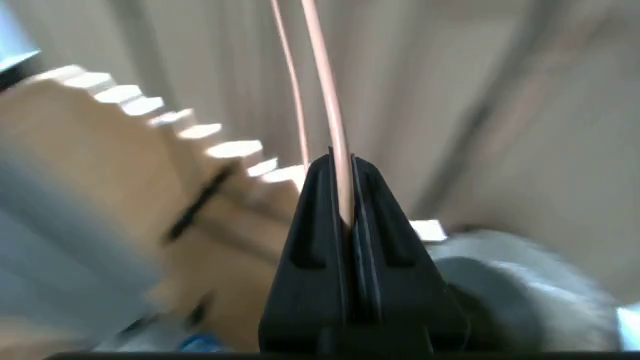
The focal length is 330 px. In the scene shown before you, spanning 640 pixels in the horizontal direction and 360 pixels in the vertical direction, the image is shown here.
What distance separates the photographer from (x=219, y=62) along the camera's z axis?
992mm

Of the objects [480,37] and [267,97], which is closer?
[480,37]

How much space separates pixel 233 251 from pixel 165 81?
0.672 m

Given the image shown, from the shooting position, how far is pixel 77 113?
4.746 ft

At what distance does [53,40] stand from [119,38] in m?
0.386

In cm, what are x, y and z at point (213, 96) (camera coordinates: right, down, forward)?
(-37.2, -30.5, 116.0)

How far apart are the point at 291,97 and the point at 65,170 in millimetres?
1001

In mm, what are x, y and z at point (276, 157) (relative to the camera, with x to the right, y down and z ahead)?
(-168, -99, 1329)

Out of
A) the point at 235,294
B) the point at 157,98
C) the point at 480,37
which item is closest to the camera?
the point at 480,37

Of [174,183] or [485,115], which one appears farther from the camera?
[174,183]

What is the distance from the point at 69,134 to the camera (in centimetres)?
138.8

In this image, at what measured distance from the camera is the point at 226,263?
3.647 ft

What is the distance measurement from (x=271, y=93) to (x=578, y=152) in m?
0.851

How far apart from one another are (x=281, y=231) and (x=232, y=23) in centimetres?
68.6

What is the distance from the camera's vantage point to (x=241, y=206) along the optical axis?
1.225 metres

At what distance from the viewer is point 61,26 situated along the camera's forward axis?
1.165 metres

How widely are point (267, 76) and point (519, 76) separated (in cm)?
65.9

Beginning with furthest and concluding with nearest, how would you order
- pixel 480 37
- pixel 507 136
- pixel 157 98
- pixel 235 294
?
1. pixel 157 98
2. pixel 235 294
3. pixel 507 136
4. pixel 480 37

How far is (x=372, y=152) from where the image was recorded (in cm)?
106.1

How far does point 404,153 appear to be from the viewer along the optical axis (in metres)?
1.010

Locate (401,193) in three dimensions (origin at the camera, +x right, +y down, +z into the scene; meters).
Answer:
(0.300, 0.042, 1.165)

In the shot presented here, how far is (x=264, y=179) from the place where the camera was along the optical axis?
1289 mm

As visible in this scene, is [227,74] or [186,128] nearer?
[227,74]
